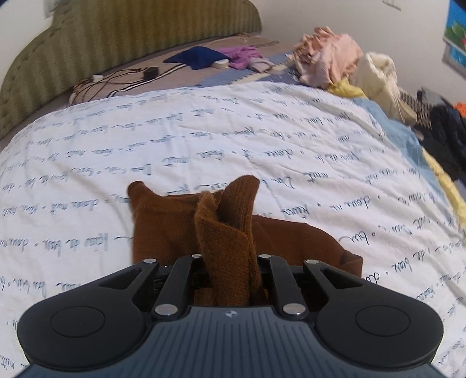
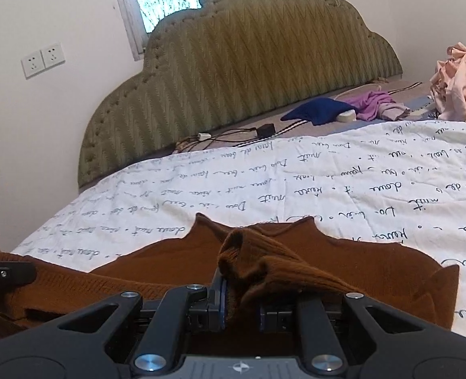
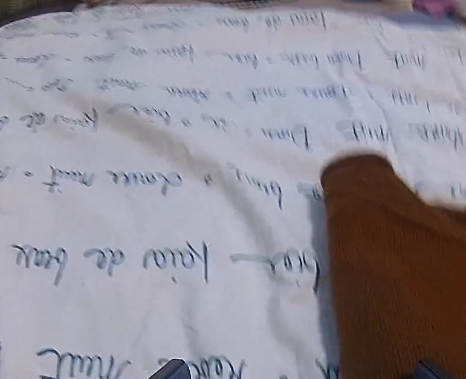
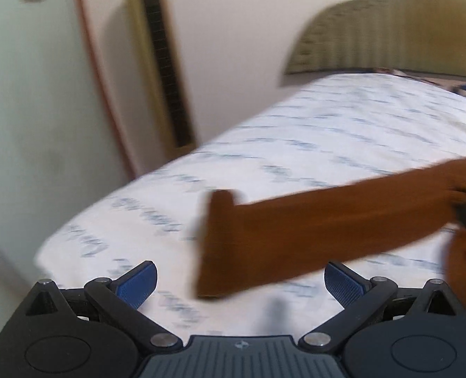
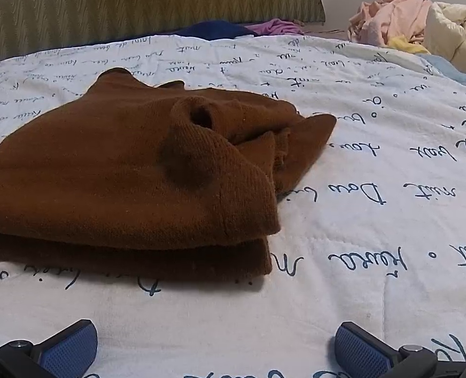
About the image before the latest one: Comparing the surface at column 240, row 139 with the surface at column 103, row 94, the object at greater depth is the surface at column 103, row 94.
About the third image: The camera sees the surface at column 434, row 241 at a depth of 228 mm.
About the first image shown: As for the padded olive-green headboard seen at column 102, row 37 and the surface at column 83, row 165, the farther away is the padded olive-green headboard seen at column 102, row 37.
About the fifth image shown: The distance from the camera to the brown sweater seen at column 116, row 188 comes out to 184 mm.
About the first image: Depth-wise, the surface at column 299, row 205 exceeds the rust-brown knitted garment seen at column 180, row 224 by 43 mm.
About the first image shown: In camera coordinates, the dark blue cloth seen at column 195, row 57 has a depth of 813 mm.
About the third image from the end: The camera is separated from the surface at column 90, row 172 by 304 mm.
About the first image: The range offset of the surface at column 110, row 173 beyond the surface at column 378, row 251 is 66 mm.
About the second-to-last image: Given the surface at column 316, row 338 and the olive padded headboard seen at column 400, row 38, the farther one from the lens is the olive padded headboard seen at column 400, row 38.
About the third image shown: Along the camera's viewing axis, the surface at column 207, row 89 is 401 mm out.
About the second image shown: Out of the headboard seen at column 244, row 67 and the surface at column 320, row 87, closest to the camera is the headboard seen at column 244, row 67.
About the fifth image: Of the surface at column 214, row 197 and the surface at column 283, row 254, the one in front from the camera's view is the surface at column 214, row 197.
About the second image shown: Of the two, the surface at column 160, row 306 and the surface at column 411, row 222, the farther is the surface at column 411, row 222.
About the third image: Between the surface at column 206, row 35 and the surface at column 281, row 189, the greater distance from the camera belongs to the surface at column 206, row 35.
